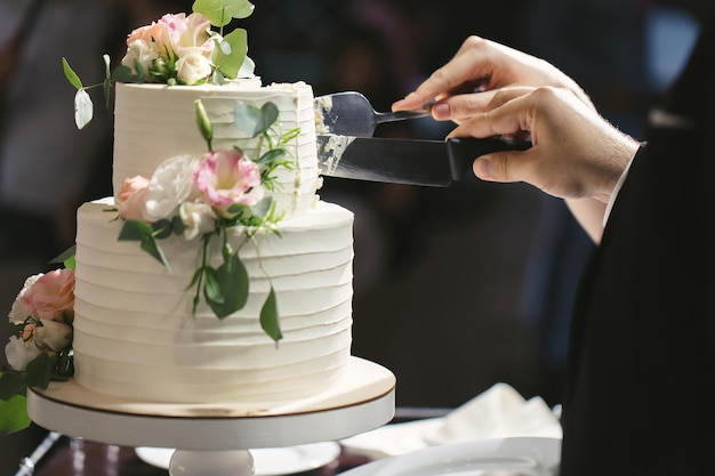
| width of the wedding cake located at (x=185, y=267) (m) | 0.21 |
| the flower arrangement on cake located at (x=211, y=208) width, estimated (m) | 0.15 |
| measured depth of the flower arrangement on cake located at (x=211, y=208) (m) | 1.21 |
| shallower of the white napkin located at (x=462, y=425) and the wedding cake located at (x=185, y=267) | wedding cake |
